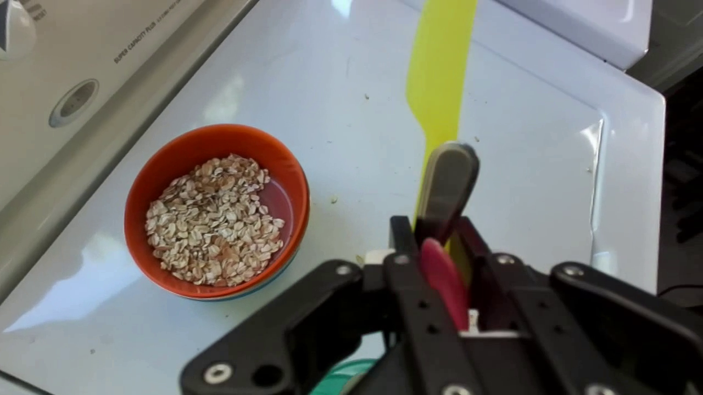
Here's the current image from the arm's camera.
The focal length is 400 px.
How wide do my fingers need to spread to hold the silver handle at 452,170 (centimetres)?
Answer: 1.8
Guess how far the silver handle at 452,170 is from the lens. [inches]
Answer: 5.9
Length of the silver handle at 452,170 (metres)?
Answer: 0.038
